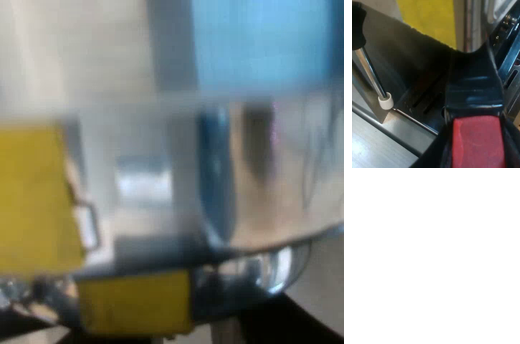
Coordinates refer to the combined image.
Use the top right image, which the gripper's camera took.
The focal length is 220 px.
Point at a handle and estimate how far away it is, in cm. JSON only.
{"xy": [474, 139], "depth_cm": 8.9}
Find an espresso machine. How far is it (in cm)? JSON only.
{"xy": [402, 62], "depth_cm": 22.9}
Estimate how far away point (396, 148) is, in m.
0.237
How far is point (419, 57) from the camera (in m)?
0.257
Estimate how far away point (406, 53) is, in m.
0.230
